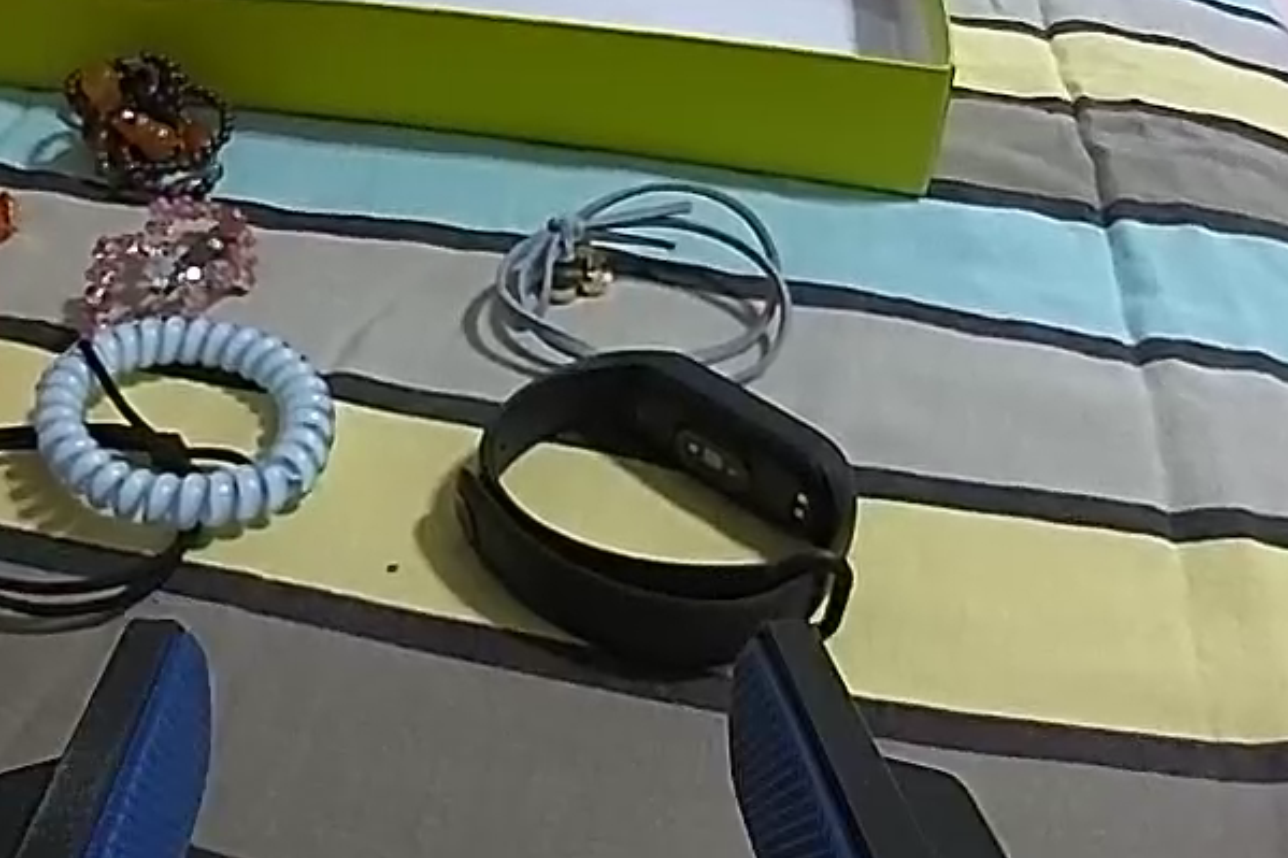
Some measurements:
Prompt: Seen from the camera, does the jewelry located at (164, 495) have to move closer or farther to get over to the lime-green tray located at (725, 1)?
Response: farther

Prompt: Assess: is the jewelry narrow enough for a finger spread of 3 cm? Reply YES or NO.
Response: NO

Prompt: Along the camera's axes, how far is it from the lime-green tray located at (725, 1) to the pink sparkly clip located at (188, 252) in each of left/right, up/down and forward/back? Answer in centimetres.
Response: left 13.7; down 8.0; back 9.9

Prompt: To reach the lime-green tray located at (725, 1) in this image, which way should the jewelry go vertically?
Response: up

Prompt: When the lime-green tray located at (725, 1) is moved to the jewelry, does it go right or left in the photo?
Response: left

